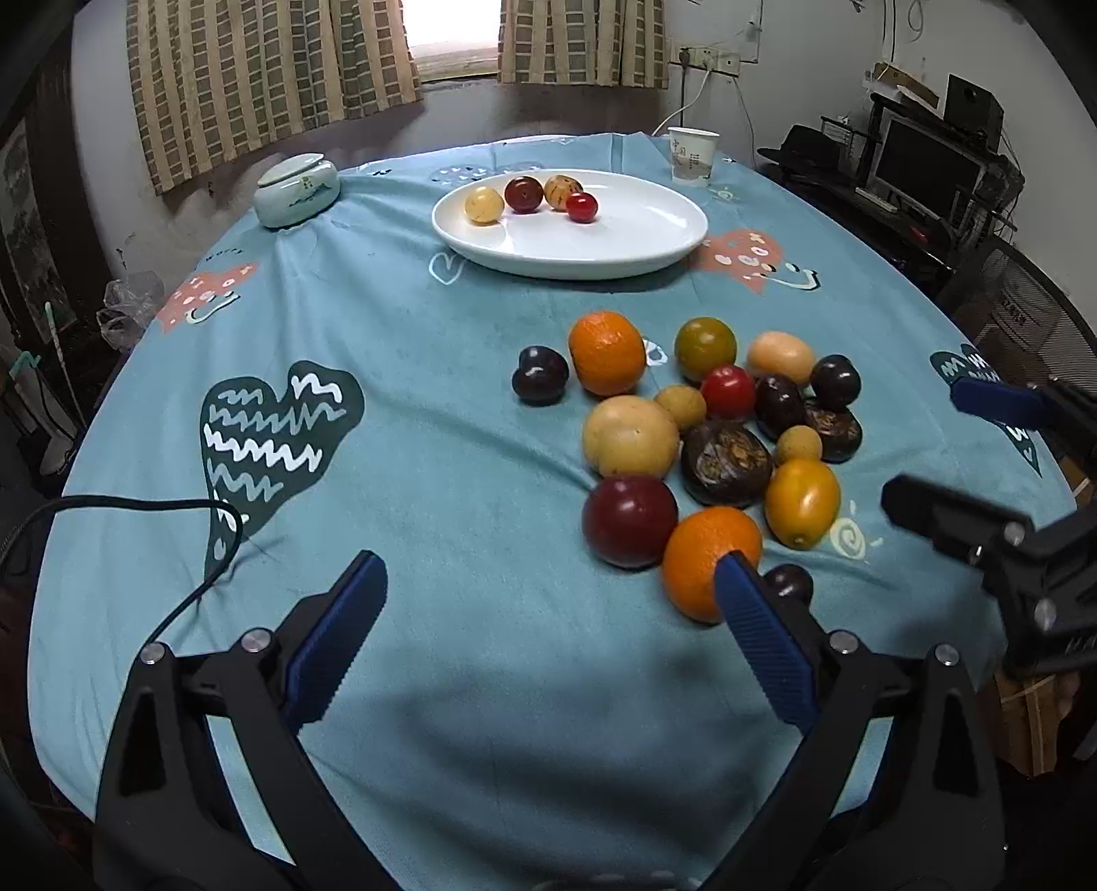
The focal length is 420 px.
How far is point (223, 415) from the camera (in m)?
0.23
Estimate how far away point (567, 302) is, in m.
0.29
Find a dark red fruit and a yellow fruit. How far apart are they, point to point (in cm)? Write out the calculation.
Dark red fruit: pixel (630, 515), depth ≈ 15.4 cm
Yellow fruit: pixel (630, 434), depth ≈ 18.0 cm
Gap across the image ≈ 3.0 cm
Depth gap = 18.0 - 15.4 = 2.6 cm
Distance = sqrt(gap across the image^2 + depth gap^2) = sqrt(3.0^2 + 2.6^2) = 4.0 cm
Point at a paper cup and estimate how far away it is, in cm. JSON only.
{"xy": [691, 147], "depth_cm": 44.2}
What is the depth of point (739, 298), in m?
0.30
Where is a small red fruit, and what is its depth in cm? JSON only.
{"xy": [729, 388], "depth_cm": 20.6}
